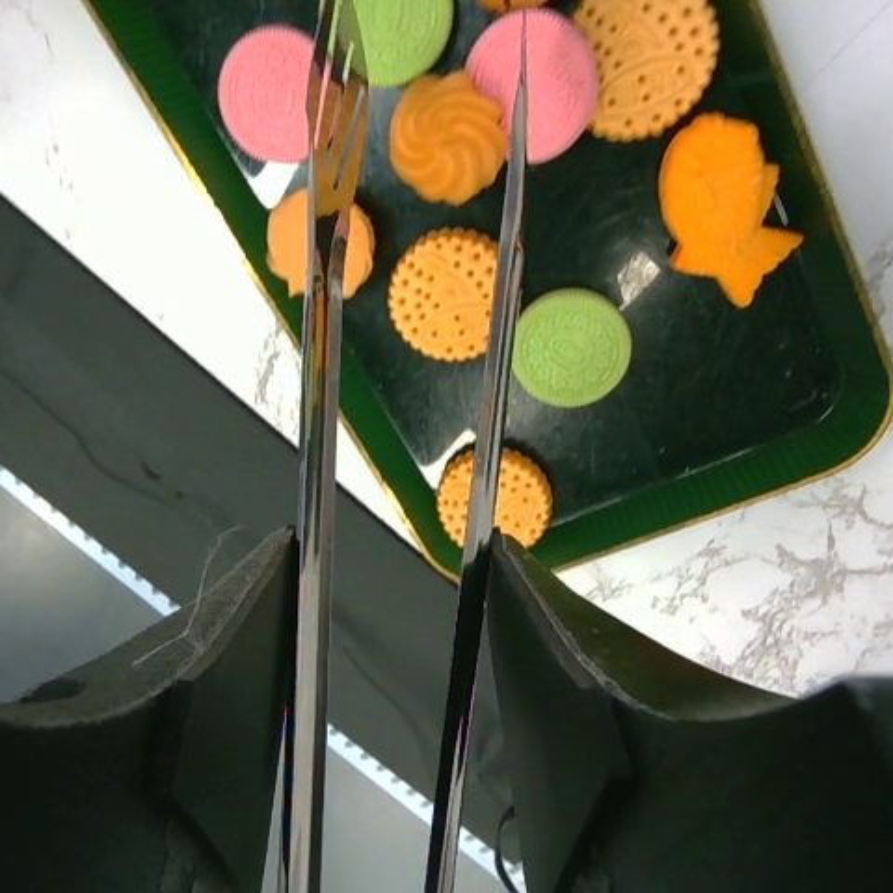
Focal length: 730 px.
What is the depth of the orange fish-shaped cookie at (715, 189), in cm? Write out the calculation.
Actual size ≈ 6.2 cm
Edge pixels: (692, 122), (753, 298)
Size in pixels = √((753 - 692)² + (298 - 122)²) = 186 px
Distance = focal length · actual size / size in pixels = 730 · 6.2 / 186 = 24.3 cm
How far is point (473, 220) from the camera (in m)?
0.264
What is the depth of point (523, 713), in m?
0.102
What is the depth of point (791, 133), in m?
0.218
